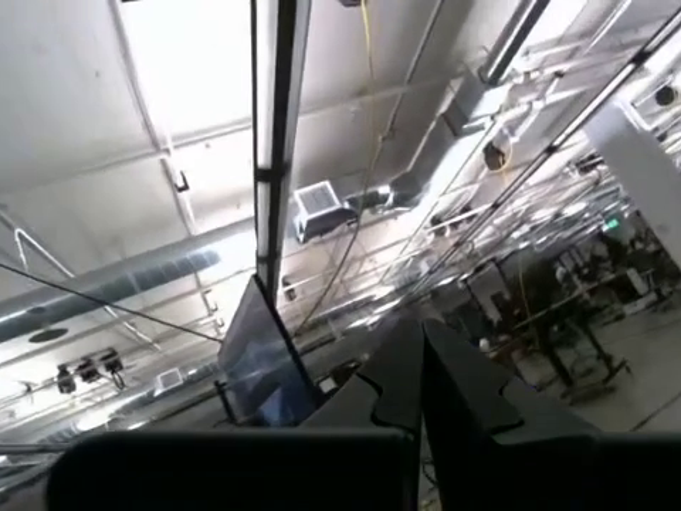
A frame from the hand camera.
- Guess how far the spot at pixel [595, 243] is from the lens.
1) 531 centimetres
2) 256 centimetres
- 1)
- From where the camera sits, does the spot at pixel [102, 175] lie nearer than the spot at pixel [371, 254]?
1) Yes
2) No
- 1)
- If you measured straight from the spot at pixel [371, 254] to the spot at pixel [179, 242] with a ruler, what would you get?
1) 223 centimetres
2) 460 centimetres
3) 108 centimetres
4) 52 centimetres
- 1)
